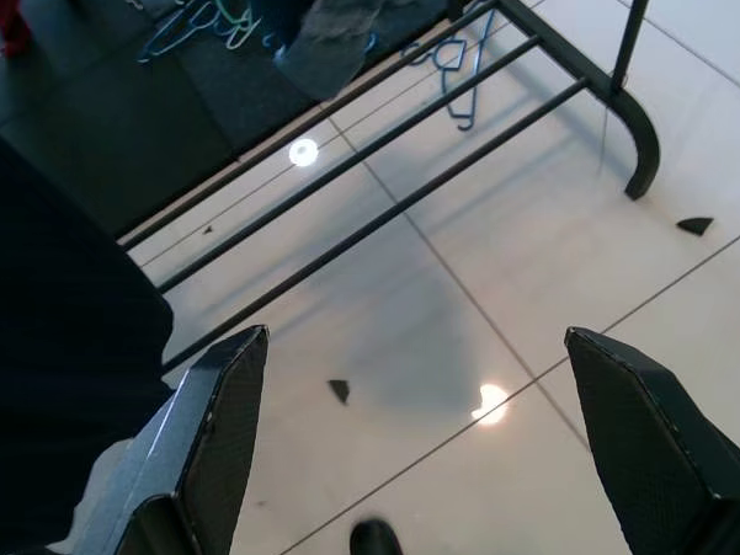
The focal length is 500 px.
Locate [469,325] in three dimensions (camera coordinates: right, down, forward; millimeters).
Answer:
(143, 69, 720)

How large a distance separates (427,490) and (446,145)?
1.759ft

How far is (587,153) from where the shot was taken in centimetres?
76.8

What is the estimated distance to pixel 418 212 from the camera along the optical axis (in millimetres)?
805

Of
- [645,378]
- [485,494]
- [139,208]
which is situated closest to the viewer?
[645,378]

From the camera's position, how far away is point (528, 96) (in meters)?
0.83

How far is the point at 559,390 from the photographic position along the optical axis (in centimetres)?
65.4

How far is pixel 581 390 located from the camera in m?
0.11

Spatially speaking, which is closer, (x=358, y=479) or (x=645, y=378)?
(x=645, y=378)

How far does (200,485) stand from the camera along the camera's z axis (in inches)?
2.78

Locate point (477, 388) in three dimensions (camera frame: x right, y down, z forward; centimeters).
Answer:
(14.7, 15.2, 68.5)

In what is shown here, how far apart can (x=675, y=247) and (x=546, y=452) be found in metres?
0.33

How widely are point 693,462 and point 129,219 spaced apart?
3.210ft

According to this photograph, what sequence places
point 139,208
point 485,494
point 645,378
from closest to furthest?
point 645,378, point 485,494, point 139,208

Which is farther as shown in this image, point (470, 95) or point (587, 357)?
point (470, 95)

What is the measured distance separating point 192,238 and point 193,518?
0.86 meters

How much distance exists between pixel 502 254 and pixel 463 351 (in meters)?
0.16

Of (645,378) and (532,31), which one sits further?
(532,31)

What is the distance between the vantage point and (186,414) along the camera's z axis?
7.8 cm

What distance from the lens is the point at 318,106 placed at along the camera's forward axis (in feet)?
3.04

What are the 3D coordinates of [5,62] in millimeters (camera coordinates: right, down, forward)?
(-853, -505, 1189)

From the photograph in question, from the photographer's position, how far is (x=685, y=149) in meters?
0.73
